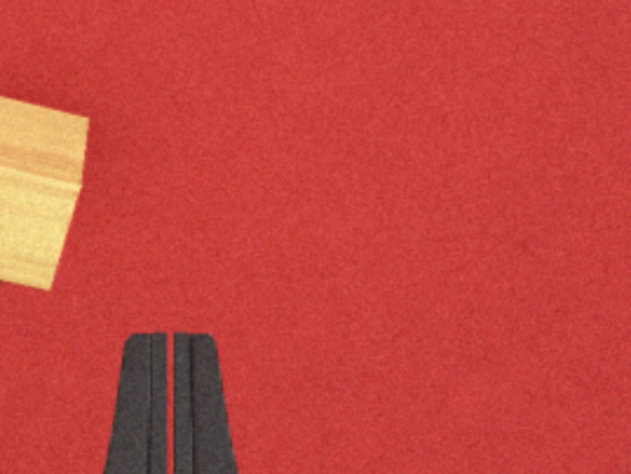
When the block located at (3, 188) and the spot at (141, 177) are compared by camera distance, the farther is the spot at (141, 177).
Between the spot at (561, 468) and the spot at (151, 181), the more distant from the lens is the spot at (561, 468).
Along the camera's viewing axis, the spot at (500, 71) is 0.224 m out.
From where the picture was taken, the spot at (299, 111) is about 0.223 m away.
